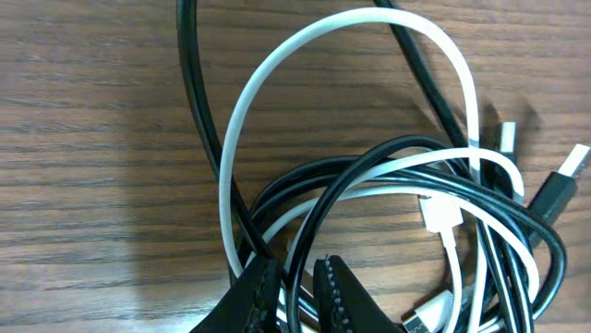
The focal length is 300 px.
Sweeping your eyes across this photo in one direction, from which side, left or right, should you start so that the black plug at (553, 189) is seen before the white plug at (442, 217)?
right
Suppose a robot labels objects in order along a horizontal pass, and the black plug at (553, 189) gets an earlier label than the white plug at (442, 217). Did it start at the right or left?
right
